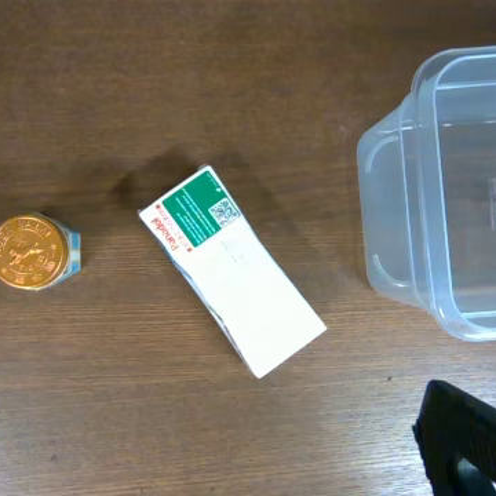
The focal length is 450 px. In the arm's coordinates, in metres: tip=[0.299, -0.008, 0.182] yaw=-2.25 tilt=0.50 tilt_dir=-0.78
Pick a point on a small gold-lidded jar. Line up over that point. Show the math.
Small gold-lidded jar: at (35, 243)
Spot straight below the gripper: (188, 312)
Offset right in the picture ≈ -0.081 m
Offset up in the picture ≈ 0.041 m
Picture right, in the arm's axes = (cos(yaw), sin(yaw)) = (cos(-2.25), sin(-2.25)) = (-0.628, -0.778)
Picture up, in the arm's axes = (-sin(yaw), cos(yaw)) = (0.778, -0.628)
Move = offset right × picture right + offset up × picture up = -0.081 × (-0.628, -0.778) + 0.041 × (0.778, -0.628) = (0.083, 0.037) m
Target = tip + move = (0.299, -0.008) + (0.083, 0.037) = (0.382, 0.029) m
Distance to move = √(0.083² + 0.037²) = 0.091 m
Lined up to begin with (within 0.02 m)? 0.091 ≥ 0.02, so no
